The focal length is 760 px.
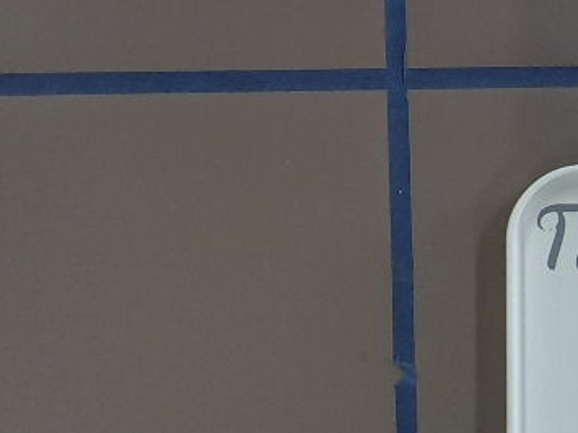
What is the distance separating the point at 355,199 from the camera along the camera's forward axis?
0.348m

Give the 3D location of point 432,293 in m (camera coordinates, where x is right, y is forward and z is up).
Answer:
(0.066, 0.348, -0.036)

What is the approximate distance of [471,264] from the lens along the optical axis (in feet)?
1.141

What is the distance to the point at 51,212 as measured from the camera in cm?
34.8

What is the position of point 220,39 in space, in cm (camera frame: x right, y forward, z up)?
(-3.1, 34.8, 8.0)

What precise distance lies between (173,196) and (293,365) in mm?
95

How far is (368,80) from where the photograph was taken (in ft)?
1.141

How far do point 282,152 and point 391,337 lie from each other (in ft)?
0.326

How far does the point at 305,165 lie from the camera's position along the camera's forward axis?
34.8 cm

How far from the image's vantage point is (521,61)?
0.348 metres

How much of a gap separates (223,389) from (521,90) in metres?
0.195

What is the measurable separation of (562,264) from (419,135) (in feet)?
0.296

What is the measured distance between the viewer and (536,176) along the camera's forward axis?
34.8cm

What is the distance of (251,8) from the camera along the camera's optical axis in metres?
0.348

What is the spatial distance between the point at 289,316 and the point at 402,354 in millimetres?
56

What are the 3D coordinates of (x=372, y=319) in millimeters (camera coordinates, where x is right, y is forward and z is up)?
(38, 348, -48)

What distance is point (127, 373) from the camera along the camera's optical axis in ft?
1.142
